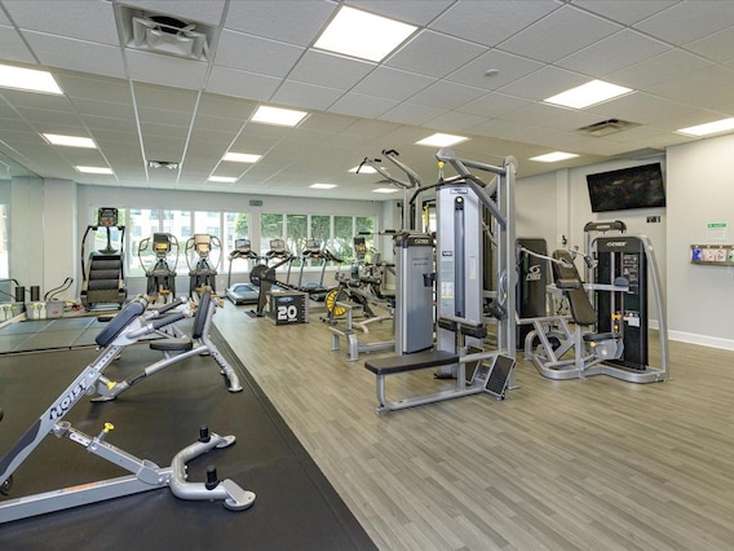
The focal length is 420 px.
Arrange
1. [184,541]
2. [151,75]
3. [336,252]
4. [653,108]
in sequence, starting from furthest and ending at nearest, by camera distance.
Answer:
[336,252] > [653,108] > [151,75] > [184,541]

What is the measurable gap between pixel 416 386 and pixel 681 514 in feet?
7.32

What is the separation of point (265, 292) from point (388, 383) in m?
4.52

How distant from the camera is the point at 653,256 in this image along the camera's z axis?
4.16 meters

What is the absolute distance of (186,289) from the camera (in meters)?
11.0

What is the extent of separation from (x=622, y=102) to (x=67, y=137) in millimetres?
6887

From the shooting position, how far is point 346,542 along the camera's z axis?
5.97 feet

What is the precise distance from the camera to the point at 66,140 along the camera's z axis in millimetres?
5894

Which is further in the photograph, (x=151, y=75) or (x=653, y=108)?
(x=653, y=108)

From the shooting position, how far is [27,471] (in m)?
2.34

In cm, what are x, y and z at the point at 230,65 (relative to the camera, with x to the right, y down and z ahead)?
(-108, -166, 330)

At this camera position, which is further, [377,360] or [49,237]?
[49,237]

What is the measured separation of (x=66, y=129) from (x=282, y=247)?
456 centimetres

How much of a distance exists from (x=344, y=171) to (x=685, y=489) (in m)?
7.15

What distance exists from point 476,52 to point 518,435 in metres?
2.79

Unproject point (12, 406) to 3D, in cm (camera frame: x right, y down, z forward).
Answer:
(-285, 105, 331)

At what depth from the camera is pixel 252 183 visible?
9.65 meters

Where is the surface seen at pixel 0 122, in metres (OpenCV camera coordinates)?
(-4.49, -1.87, 5.05)

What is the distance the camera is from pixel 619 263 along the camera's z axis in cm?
443

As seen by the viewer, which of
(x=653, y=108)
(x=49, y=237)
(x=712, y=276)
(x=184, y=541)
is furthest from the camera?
(x=49, y=237)

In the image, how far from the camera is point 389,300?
19.7 feet

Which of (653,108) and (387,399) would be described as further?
(653,108)

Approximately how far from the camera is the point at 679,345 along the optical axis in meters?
5.66
